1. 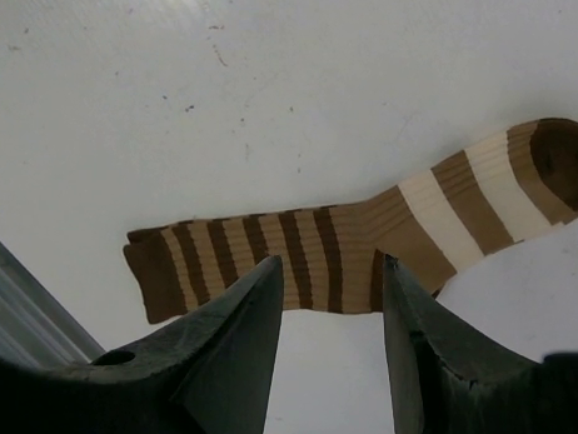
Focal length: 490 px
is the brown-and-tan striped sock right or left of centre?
Right
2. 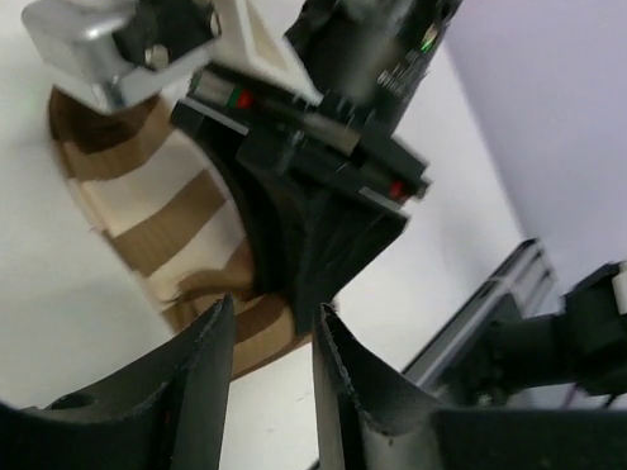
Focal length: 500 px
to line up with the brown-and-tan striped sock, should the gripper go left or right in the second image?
Left
